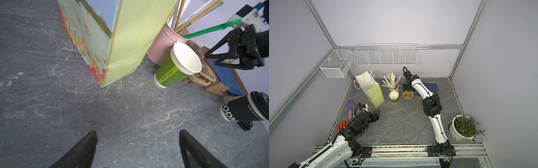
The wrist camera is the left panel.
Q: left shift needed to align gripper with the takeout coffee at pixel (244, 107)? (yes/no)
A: no
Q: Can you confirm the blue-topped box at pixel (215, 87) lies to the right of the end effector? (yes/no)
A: yes
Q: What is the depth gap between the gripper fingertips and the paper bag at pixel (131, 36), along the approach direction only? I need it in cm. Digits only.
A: 8.7
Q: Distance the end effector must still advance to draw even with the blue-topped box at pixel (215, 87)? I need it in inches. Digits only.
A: 10.3
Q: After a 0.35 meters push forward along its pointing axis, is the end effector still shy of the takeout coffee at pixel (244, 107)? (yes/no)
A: no
